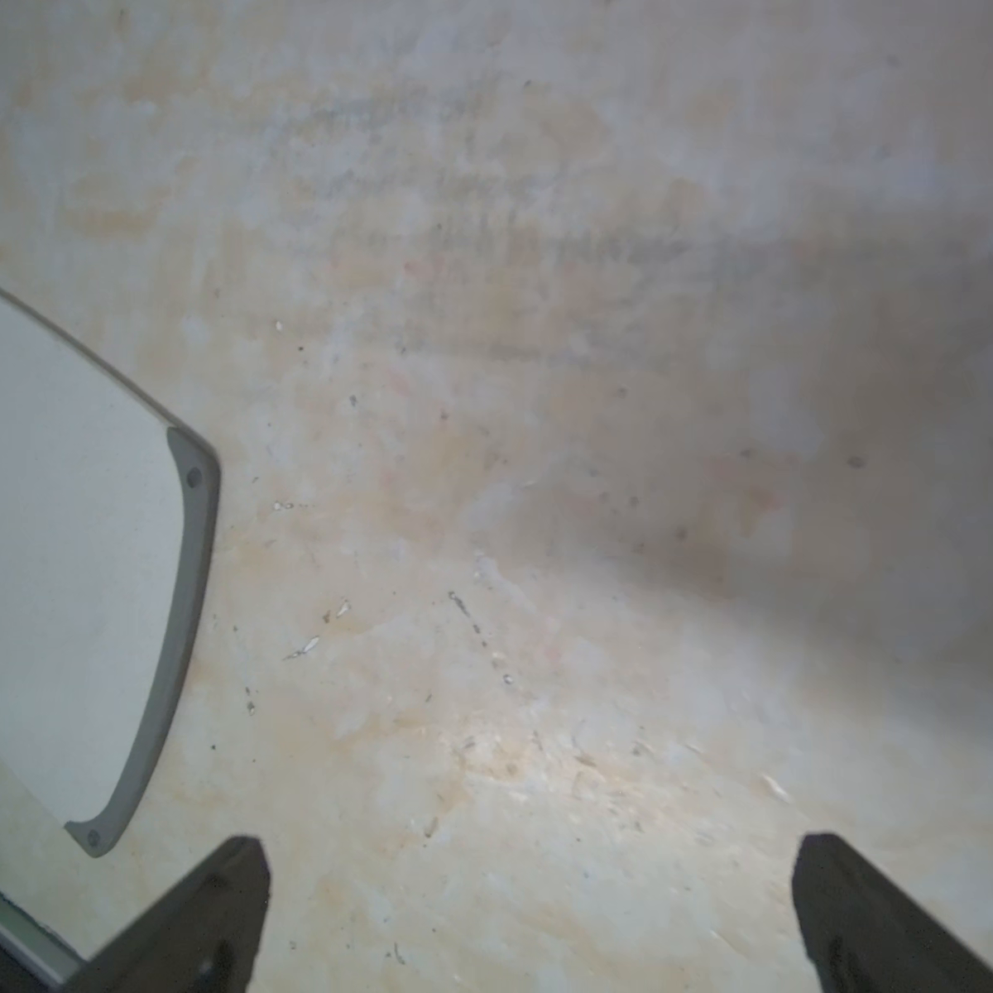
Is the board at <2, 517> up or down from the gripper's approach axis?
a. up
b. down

b

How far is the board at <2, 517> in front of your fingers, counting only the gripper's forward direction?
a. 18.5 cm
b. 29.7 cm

a

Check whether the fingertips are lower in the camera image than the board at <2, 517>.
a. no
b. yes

b

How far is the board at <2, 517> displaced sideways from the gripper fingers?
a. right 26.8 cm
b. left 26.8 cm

b

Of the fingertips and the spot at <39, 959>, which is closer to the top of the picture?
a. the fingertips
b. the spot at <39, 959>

a

